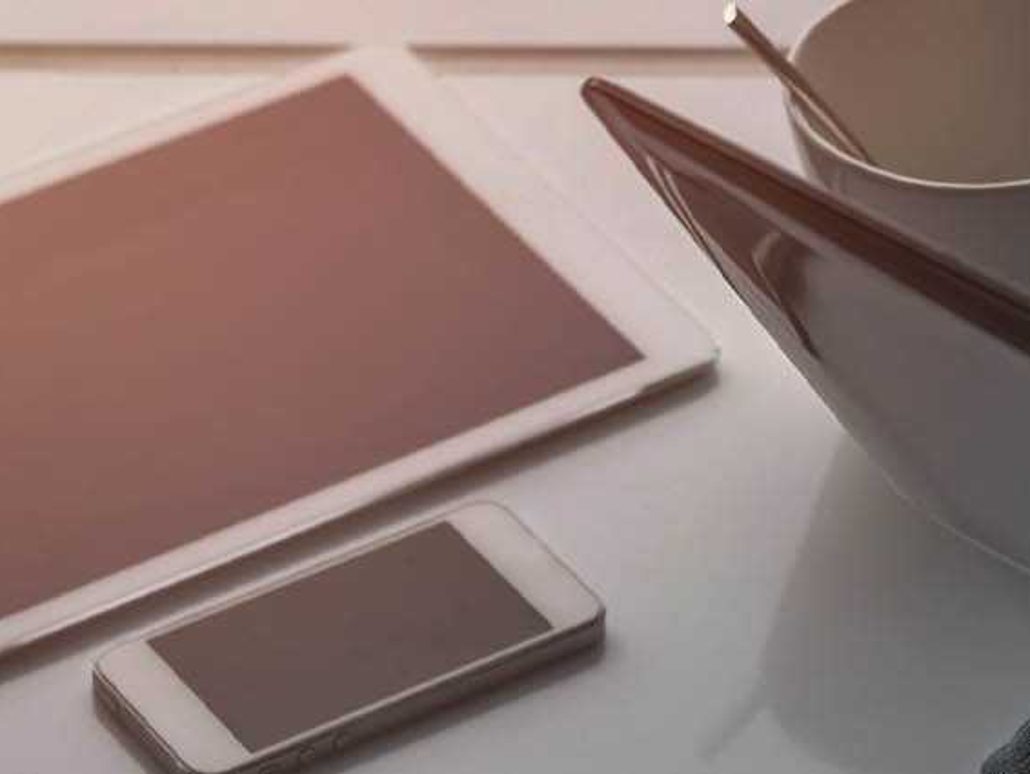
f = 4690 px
how long is the thing, the phone screen at pixel column 348, row 636
a) 0.4 feet b) 0.3 feet c) 0.6 feet
b
Along the viewing direction, how far away is the white tablet?
a) 7.6 feet b) 14.0 feet c) 4.1 feet
c
Any idea how far the phone screen at pixel column 348, row 636 is from the white tablet at pixel column 173, row 346?
a) 0.4 feet b) 0.2 feet c) 1.6 feet d) 0.8 feet
a
